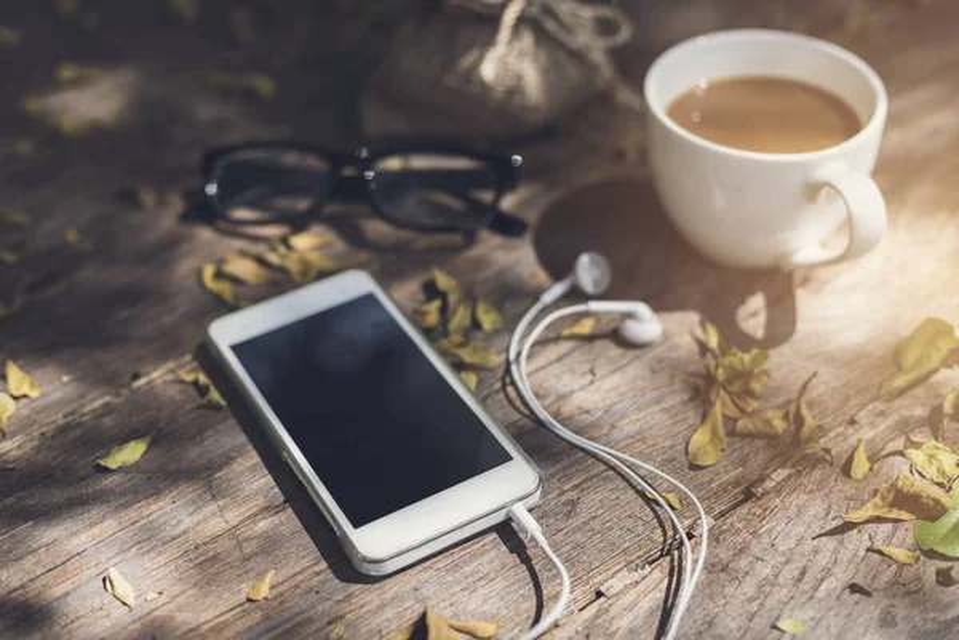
### From where this photo was taken, how far away is the white ceramic coffee cup?
0.547 m.

### Ignoring perspective, which is bigger, the eyeglass frame or the earbud @ (633,320)?
The eyeglass frame.

### Give me the range from the camera to the eyeglass frame.
0.635 m.

### How much is the width of the white smartphone?
0.066 m.

### I'm curious how wide the white ceramic coffee cup is.
0.096 m.

### Order the black eyeglasses and the white smartphone by distance to the camera: which is closest?
The white smartphone.

### How far away does the earbud @ (633,320) sit from the point where this was shot?
0.575 m.

### What is the longest dimension of the black eyeglasses?
0.136 m.

